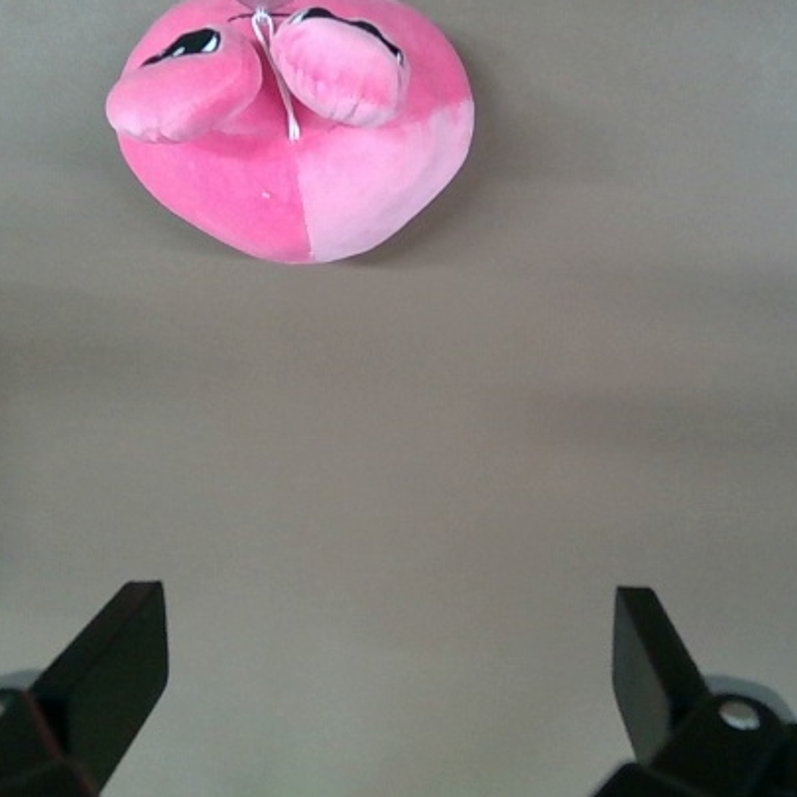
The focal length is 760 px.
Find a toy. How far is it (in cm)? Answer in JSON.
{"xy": [290, 113], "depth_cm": 32.3}
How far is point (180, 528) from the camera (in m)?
0.555
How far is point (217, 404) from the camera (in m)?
0.528
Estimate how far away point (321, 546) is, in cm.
55.8
